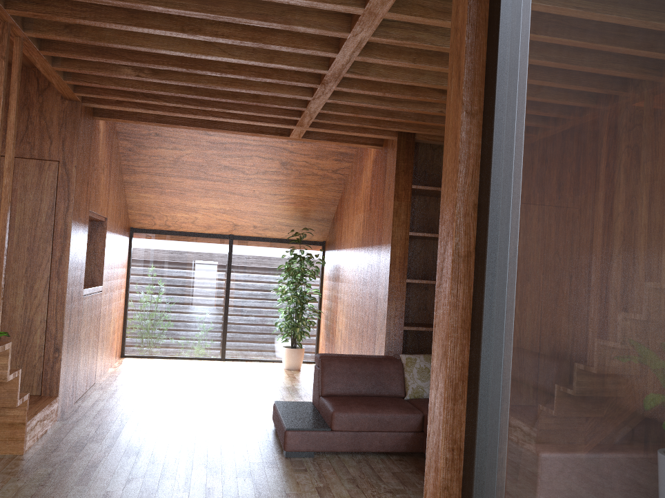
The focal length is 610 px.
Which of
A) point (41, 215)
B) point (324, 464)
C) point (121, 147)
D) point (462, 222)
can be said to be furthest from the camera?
point (121, 147)

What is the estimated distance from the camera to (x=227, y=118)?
4654mm

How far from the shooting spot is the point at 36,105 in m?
4.37

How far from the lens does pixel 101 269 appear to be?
578 centimetres

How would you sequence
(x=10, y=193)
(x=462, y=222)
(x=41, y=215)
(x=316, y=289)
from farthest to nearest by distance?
(x=316, y=289), (x=41, y=215), (x=10, y=193), (x=462, y=222)

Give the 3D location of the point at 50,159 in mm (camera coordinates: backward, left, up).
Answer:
(-4380, 2013, 639)

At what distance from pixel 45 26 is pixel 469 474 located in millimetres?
2975

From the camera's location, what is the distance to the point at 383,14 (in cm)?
261

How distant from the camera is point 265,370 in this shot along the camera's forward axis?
22.9 feet

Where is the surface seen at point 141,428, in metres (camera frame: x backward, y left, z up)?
(-4.29, 1.34, -1.26)

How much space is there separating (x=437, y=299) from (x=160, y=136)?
16.8ft

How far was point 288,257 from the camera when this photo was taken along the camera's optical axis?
23.7ft

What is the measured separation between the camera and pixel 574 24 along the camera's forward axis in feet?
3.72

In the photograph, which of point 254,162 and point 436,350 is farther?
point 254,162

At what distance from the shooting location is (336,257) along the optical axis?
6979 millimetres

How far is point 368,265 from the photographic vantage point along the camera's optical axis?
5511mm

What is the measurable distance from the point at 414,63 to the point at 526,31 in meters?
1.94

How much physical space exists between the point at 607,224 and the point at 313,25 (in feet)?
7.00

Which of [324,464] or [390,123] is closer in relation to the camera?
[324,464]

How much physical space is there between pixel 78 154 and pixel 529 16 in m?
3.87

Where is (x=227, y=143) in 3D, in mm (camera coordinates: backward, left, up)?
(-6195, 1062, 1066)

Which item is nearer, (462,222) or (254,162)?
(462,222)

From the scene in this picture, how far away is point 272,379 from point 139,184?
8.40 feet
